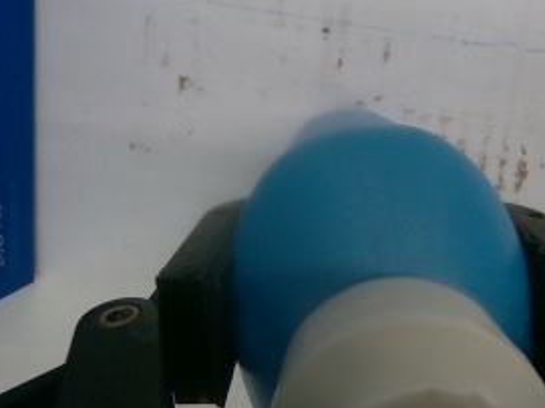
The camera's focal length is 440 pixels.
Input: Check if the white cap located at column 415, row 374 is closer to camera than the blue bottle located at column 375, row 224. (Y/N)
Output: Y.
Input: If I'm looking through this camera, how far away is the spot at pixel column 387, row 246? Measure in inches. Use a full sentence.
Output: From where the picture was taken, the spot at pixel column 387, row 246 is about 2.8 inches away.
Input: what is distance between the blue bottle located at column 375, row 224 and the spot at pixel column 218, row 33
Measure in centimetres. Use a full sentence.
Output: Measured in 3D, the distance from the blue bottle located at column 375, row 224 to the spot at pixel column 218, row 33 is 16.9 centimetres.
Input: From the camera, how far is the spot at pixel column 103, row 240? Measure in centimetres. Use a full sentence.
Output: In this image, the depth of the spot at pixel column 103, row 240 is roughly 24.7 centimetres.
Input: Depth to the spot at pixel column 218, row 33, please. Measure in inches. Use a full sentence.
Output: The spot at pixel column 218, row 33 is at a depth of 8.4 inches.
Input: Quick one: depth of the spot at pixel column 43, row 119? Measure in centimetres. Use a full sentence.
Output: Looking through the camera, the spot at pixel column 43, row 119 is about 23.5 centimetres away.
